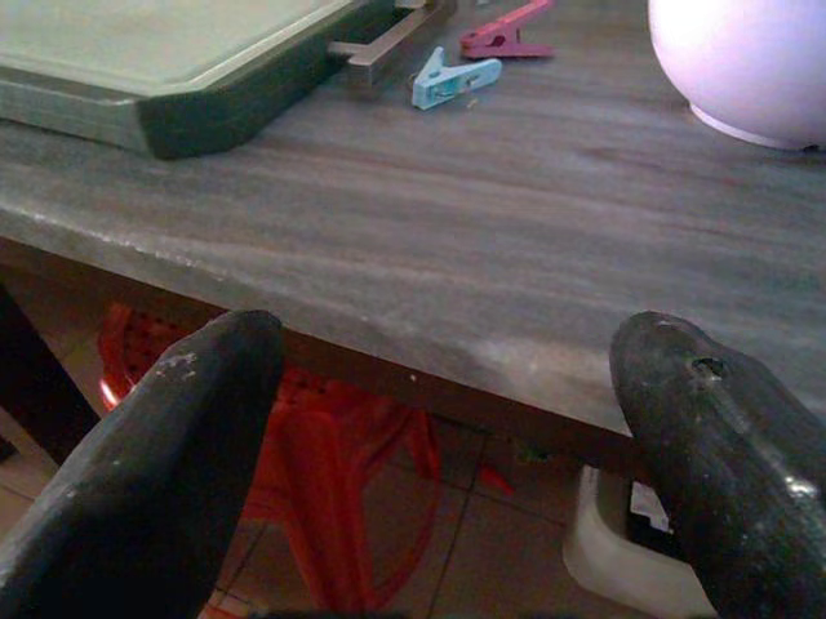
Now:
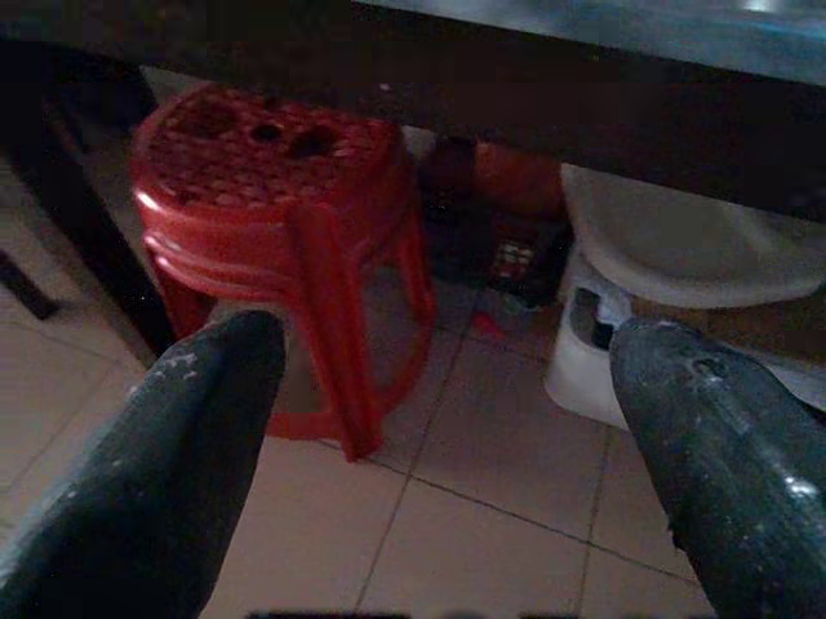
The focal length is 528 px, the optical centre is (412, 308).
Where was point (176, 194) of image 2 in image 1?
hidden
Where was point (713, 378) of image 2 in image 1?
on the gripper
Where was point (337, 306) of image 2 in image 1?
[332, 517]
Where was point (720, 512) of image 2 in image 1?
on the gripper
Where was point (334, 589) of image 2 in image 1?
out of view
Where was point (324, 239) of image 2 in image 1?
[320, 453]
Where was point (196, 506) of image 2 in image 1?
on the gripper
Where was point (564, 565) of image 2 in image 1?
out of view
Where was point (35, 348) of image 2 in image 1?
out of view
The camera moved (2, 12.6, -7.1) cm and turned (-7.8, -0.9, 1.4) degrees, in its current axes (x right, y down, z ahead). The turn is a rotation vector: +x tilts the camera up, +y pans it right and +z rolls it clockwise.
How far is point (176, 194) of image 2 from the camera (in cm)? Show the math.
Same point in image 1: hidden, so can't triangulate
Depth ≈ 49.7 cm
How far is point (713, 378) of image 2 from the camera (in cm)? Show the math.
Same point in image 1: it moves with the camera, so can't triangulate
Depth ≈ 7.3 cm
